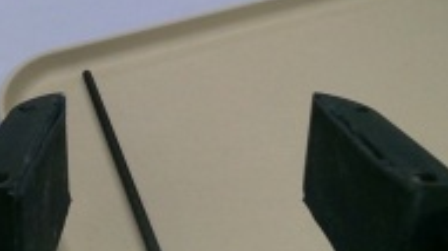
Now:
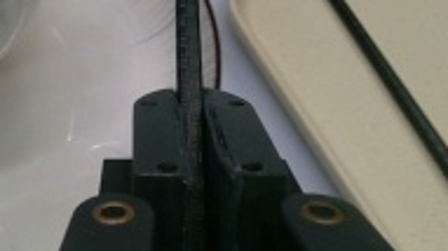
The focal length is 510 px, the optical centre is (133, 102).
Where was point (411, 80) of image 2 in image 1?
[141, 172]
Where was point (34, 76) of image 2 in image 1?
out of view
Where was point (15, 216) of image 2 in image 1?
out of view
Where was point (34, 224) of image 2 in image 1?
out of view
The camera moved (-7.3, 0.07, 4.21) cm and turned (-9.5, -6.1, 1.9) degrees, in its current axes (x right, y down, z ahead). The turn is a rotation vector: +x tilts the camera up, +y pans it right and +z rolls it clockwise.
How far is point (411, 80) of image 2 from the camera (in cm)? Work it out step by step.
In image 1: (141, 172)
Lens distortion: small
Without the rotation = (141, 172) rotated by (9.5, 6.1, -1.9) degrees = (196, 86)
Shift in x = 196 - 411 = -215 px
Pixels from centre = 196 - 133 = 63 px
Depth = (focal length × move right - pixels from centre × move ahead) / shift = (510 × (-7.3) - 63 × 4.21) / (-215) = (-3723 - 265.23) / (-215) = -3988.23 / (-215) = 18.5 cm
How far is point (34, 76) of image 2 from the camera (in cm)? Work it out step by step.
In image 1: out of view, so can't triangulate
Depth by eye ≈ 18.4 cm
